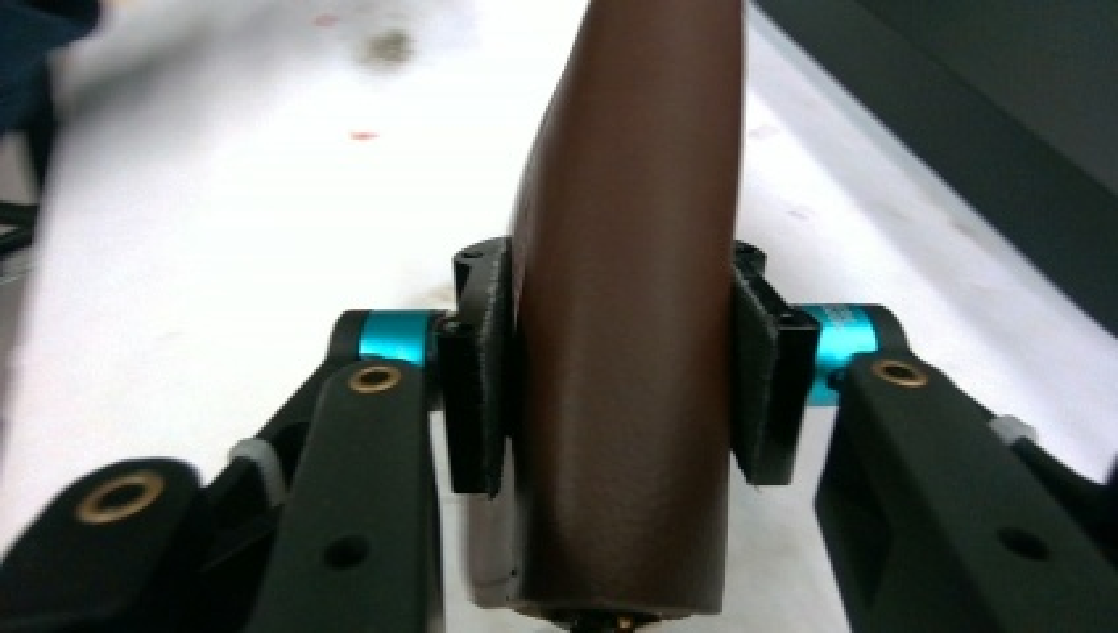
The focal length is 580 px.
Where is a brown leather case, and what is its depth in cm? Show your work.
Position in the image: (623, 230)
Edge pixels: (516, 305), (729, 312)
Apparent span = sqrt((729 - 516)^2 + (312 - 305)^2) = 213 px
Physical span: about 3.5 cm
Depth = focal length * physical span / apparent span = 580 * 3.5 / 213 = 9.5 cm
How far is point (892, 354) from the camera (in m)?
0.080
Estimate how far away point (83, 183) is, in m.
0.261
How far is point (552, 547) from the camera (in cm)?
8.1
